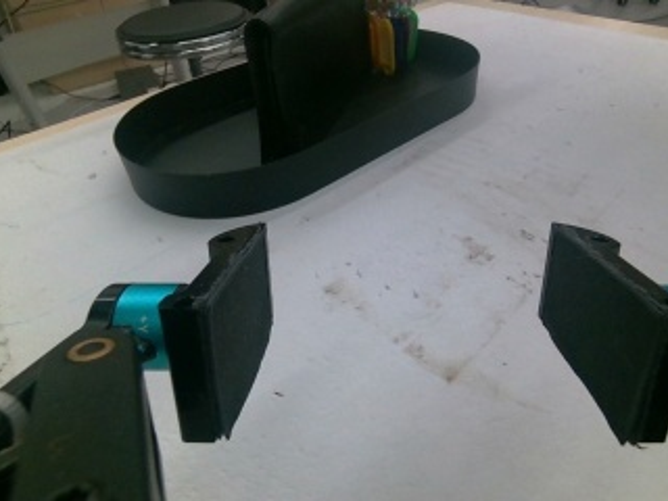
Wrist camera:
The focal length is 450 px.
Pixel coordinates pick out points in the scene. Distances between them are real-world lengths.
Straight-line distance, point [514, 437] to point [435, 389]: 3.3 cm.
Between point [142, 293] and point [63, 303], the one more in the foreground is point [142, 293].
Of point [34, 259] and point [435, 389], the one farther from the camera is point [34, 259].
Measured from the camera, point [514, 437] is 15.5 cm away.
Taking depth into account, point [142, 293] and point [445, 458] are 11.7 cm apart.
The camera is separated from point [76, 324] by 21.8 cm.
